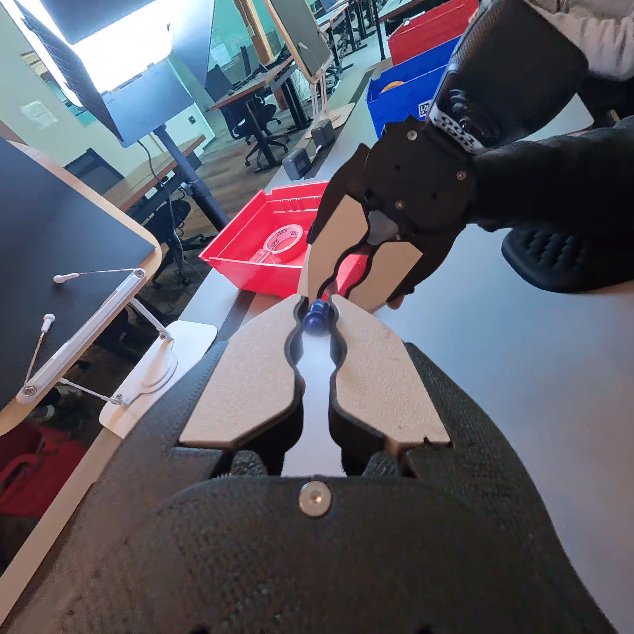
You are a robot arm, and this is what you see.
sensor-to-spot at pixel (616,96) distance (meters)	0.65
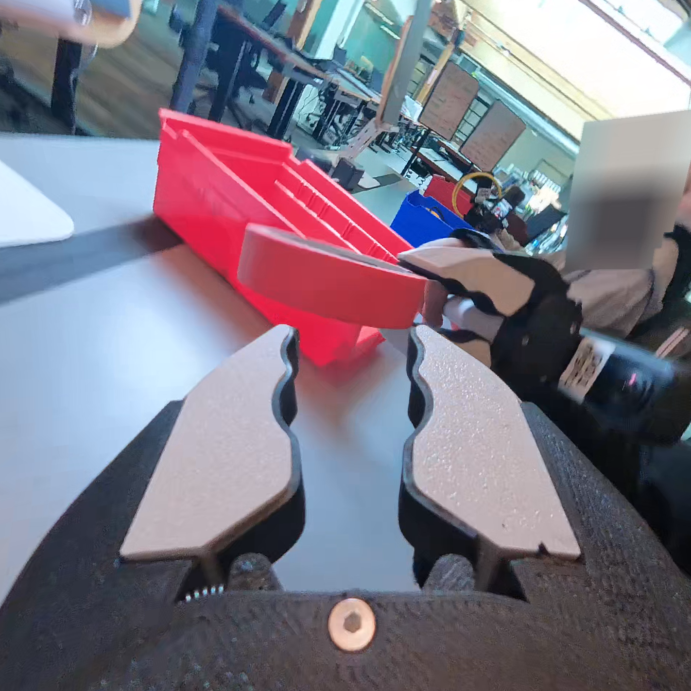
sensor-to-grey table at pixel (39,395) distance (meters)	0.23
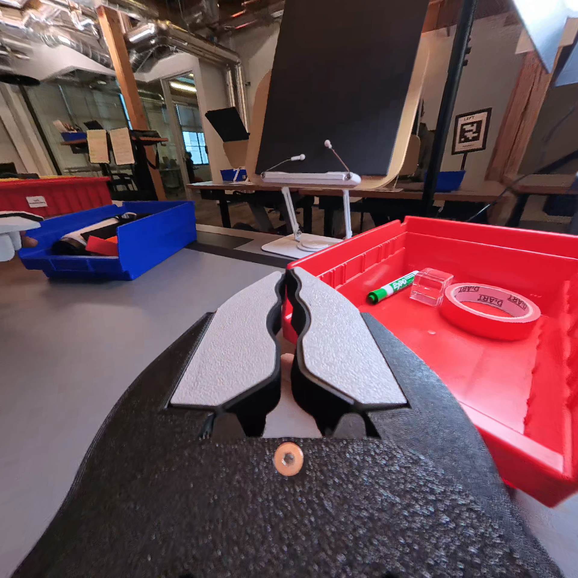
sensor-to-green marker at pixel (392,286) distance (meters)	0.36
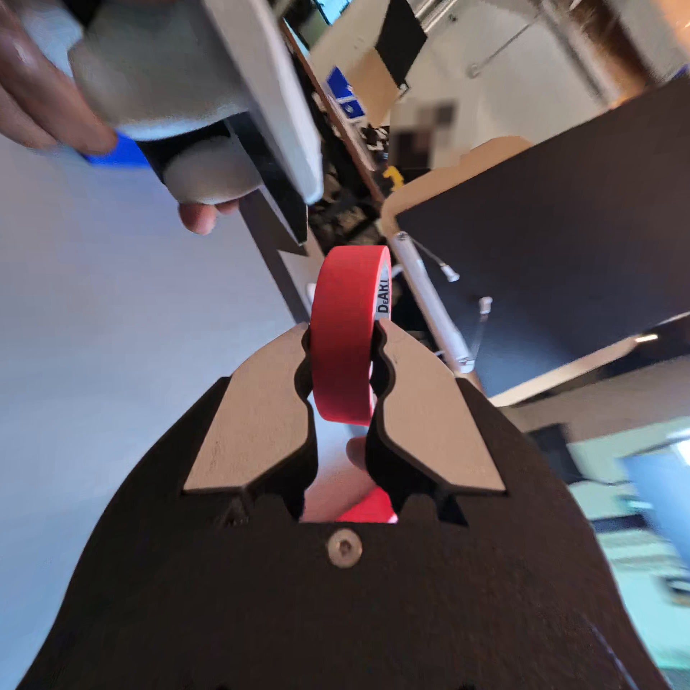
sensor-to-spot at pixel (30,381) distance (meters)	0.16
